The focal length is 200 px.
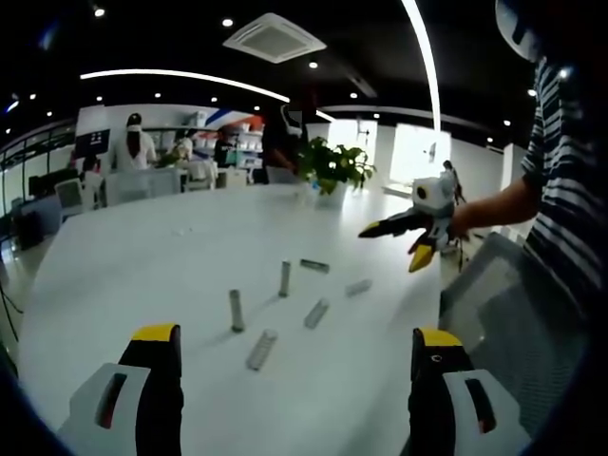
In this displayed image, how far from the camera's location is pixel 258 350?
19.4 centimetres

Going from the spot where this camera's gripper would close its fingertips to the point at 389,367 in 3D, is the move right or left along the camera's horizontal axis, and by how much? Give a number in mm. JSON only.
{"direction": "right", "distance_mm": 98}

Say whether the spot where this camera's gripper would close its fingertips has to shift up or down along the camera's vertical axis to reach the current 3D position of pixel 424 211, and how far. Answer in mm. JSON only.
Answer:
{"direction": "up", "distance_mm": 101}

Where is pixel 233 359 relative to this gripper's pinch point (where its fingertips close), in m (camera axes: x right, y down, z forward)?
(-0.077, 0.075, 0.061)

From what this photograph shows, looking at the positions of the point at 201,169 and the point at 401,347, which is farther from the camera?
the point at 201,169

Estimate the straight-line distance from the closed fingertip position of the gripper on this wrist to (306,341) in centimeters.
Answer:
12.2

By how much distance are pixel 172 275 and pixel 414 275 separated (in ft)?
1.593

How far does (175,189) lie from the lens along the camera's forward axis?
1016 millimetres

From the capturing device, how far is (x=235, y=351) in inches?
7.38

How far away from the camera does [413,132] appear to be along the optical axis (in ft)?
12.388

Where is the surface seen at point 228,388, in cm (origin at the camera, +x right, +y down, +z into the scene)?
(-7.0, 14.7, 14.3)

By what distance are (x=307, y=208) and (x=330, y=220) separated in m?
0.167

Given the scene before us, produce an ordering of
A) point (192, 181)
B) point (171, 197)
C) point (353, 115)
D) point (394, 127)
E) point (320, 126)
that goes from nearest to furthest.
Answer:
point (171, 197)
point (192, 181)
point (394, 127)
point (353, 115)
point (320, 126)

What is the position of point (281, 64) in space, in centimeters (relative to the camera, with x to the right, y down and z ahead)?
(-38.2, -324.7, 280.7)

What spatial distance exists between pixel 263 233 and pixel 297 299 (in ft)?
0.908

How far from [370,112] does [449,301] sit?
222.34 inches

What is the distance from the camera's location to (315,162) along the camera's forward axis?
2.977 ft

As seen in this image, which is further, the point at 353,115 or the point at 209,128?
the point at 353,115

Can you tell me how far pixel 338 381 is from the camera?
0.165 m

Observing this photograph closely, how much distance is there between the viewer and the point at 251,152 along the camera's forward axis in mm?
4302

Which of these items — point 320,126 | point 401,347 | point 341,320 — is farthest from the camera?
point 320,126

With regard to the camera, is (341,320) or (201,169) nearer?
(341,320)

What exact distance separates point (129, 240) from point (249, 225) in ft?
1.155

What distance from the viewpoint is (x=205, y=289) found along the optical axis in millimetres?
281

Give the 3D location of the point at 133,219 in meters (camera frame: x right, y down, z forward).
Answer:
(-0.582, -0.051, 0.517)

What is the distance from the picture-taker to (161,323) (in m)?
0.195

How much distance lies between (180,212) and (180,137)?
4504 millimetres
